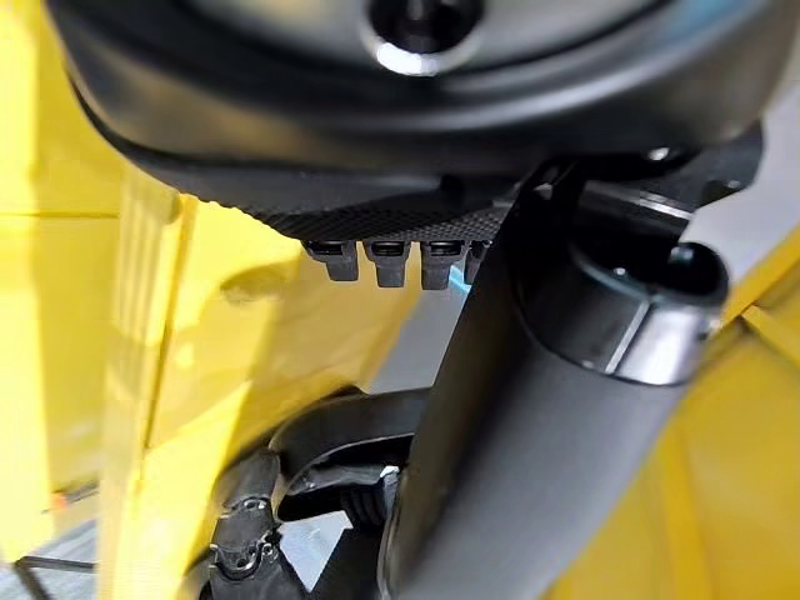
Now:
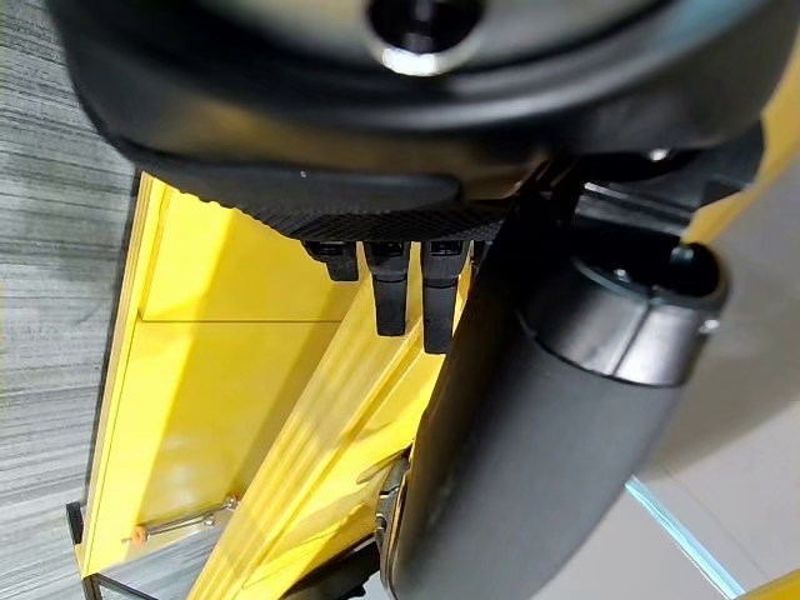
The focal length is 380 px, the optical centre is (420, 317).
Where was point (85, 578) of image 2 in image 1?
[12, 563]
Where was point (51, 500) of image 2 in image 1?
out of view
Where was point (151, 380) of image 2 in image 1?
[4, 304]
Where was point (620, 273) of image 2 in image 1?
on the gripper
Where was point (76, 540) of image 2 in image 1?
out of view
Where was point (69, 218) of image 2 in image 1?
out of view
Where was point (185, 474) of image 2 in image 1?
[89, 427]
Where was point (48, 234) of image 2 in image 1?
out of view
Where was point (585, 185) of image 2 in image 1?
on the gripper
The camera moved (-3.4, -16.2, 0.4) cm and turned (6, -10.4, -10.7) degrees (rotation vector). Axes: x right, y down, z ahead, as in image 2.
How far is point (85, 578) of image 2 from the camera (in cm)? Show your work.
In image 1: (12, 563)
Lens distortion: too large to triangulate
Estimated depth ≈ 94.8 cm
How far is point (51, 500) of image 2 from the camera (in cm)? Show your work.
In image 1: out of view, so can't triangulate
Estimated depth ≈ 97.1 cm
